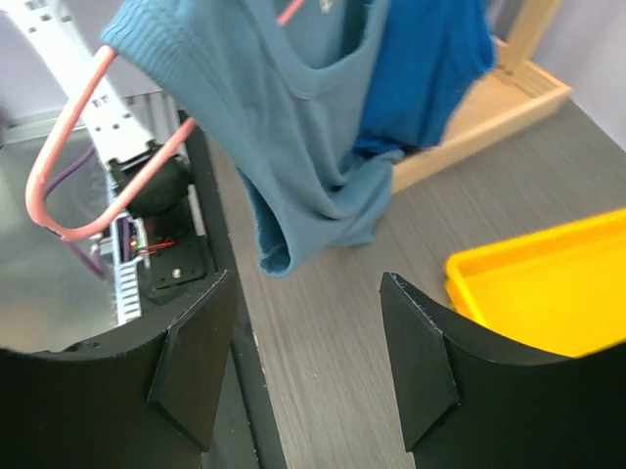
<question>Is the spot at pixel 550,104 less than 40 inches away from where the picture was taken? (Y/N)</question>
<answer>Y</answer>
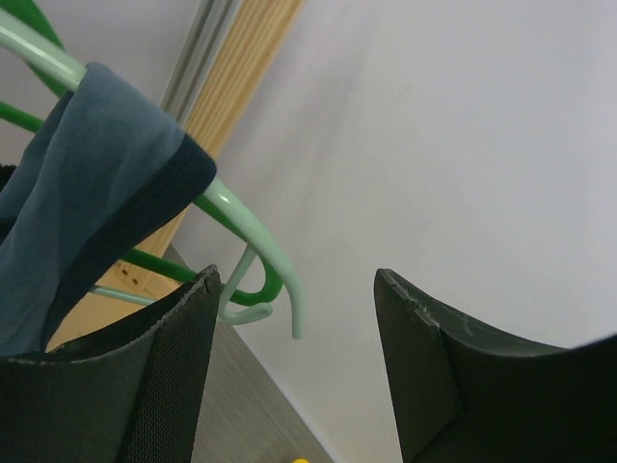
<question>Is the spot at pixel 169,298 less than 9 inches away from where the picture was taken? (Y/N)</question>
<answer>Y</answer>
